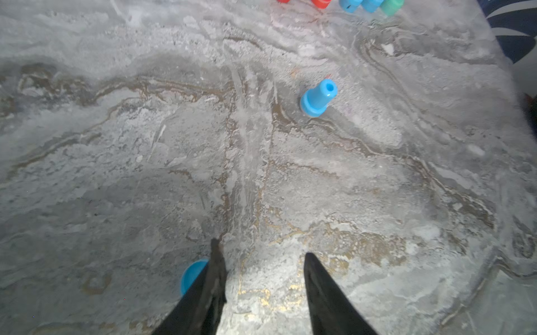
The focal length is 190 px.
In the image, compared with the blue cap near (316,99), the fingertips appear lower.
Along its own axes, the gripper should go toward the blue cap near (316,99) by 46 millimetres right and 56 millimetres up.
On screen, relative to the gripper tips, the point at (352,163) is higher.
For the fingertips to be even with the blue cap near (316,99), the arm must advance 108 millimetres.
